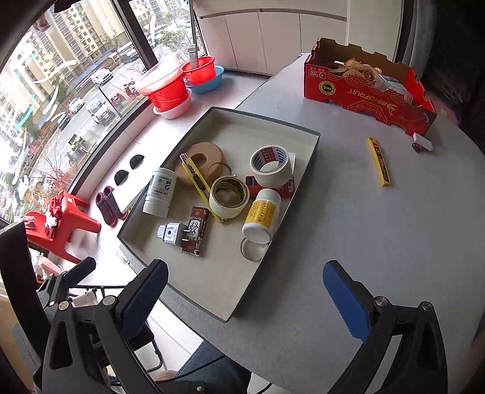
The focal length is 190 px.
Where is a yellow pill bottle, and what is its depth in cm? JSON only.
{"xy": [262, 215], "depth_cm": 20.1}
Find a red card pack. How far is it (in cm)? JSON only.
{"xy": [194, 230], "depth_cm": 24.5}
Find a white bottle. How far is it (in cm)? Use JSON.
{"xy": [160, 191], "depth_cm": 24.4}
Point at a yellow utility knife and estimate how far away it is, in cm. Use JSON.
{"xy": [197, 181], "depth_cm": 25.8}
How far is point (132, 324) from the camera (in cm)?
6.1
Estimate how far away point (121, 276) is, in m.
0.827
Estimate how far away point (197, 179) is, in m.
0.258
